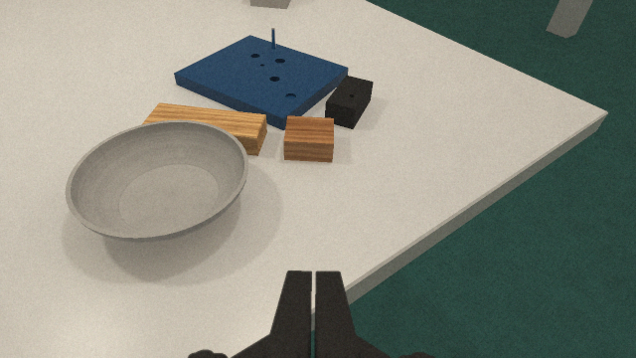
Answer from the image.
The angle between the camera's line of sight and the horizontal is 43°.
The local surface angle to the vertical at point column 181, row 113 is 90°.
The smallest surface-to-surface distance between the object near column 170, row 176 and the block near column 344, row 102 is 11.0 centimeters.
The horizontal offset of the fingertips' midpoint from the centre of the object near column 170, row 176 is 18.9 centimeters.
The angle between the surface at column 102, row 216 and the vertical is 47°.
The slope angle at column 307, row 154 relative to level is 90°.
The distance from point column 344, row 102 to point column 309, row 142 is 7.2 centimeters.
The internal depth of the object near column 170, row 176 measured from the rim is 2.8 centimeters.
